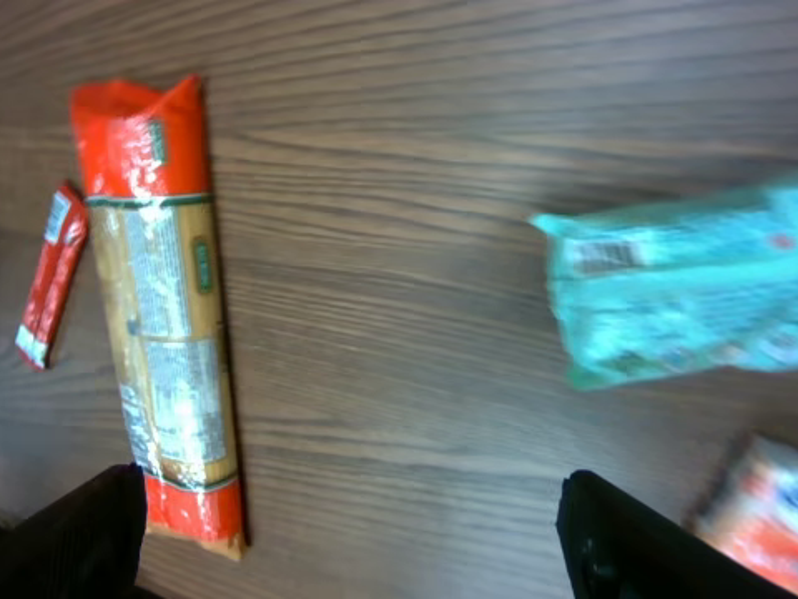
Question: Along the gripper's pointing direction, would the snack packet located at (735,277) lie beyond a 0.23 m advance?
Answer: nope

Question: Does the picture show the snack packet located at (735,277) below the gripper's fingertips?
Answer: nope

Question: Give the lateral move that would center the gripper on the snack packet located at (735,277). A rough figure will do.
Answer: right by 0.14 m

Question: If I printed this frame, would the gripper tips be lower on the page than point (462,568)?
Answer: nope

